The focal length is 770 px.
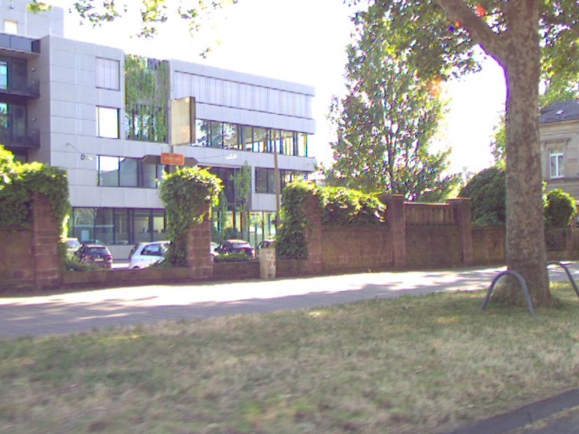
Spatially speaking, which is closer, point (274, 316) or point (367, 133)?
point (274, 316)

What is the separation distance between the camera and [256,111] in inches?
2876

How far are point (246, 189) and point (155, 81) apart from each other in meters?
13.6

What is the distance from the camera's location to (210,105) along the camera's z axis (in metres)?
68.4

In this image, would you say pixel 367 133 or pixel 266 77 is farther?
pixel 266 77

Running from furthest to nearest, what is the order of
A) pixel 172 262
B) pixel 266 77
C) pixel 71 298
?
pixel 266 77 → pixel 172 262 → pixel 71 298

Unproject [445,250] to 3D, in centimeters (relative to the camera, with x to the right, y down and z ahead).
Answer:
(558, 117, 2967)

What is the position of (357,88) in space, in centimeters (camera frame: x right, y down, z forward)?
(425, -793, 5115)

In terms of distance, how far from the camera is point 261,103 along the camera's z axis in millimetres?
73797

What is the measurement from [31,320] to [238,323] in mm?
3181

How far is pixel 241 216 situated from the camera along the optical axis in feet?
234

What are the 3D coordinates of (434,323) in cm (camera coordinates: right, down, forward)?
(200, 145, 1147)

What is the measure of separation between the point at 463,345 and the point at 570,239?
1212 inches

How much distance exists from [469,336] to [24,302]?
803 centimetres

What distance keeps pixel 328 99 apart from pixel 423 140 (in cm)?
714

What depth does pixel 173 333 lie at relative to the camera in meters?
10.2

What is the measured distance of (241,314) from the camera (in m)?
12.7

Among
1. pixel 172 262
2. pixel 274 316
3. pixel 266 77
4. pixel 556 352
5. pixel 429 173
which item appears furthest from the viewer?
pixel 266 77

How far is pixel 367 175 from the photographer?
48767mm

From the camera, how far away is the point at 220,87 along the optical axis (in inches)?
2735

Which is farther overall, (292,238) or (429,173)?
(429,173)

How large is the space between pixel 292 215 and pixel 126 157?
131 feet

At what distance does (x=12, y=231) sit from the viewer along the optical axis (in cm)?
1588
